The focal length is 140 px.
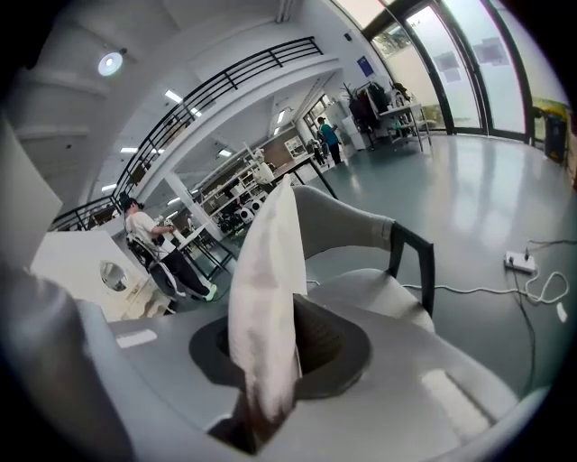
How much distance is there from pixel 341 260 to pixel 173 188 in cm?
406.9

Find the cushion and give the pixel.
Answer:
[267, 297]

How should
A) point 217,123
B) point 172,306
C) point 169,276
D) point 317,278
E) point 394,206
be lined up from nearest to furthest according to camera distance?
point 317,278 < point 394,206 < point 169,276 < point 172,306 < point 217,123

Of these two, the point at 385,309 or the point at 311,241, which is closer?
the point at 385,309

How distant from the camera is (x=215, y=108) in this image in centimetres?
225.0

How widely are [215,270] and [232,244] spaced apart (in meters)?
0.759

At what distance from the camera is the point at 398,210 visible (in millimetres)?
1062

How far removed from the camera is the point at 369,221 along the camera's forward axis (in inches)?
13.00

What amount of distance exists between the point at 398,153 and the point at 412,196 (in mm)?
1590

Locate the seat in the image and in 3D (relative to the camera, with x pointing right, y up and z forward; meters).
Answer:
(379, 294), at (0.268, -0.195, 0.329)

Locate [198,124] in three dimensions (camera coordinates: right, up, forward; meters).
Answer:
(-1.987, 2.332, 2.320)

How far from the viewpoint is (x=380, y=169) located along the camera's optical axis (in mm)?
1900

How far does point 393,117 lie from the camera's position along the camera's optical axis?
73.82 inches

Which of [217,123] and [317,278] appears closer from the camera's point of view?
[317,278]

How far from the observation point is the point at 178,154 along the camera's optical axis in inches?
101.32

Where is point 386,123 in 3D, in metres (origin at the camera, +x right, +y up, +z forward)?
(2.211, 2.318, 2.187)

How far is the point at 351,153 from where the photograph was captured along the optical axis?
149.68 inches

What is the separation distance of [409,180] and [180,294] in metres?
4.069

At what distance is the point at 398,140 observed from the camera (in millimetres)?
2113
